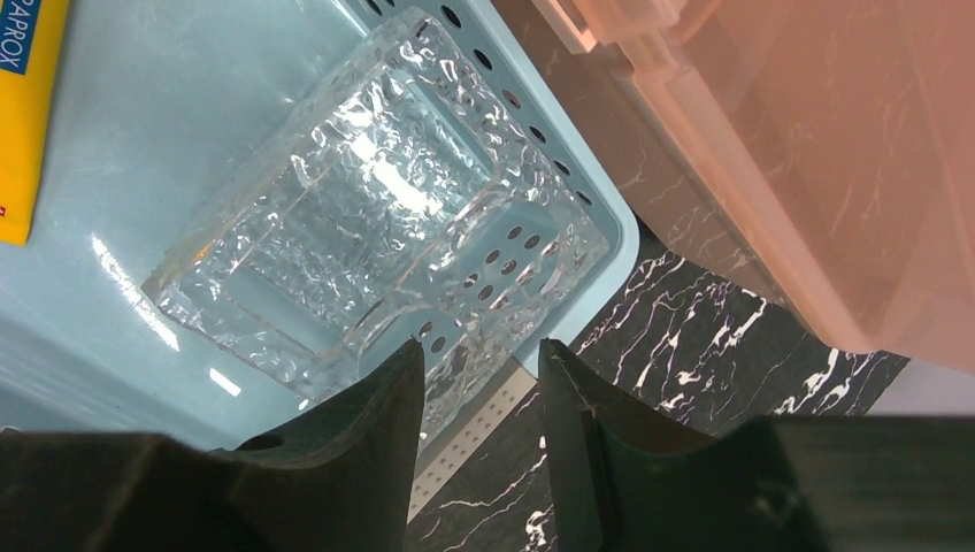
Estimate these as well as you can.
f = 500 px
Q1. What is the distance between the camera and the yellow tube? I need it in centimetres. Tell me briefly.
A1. Looks like 14 cm.

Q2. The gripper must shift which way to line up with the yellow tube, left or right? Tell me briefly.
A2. Left.

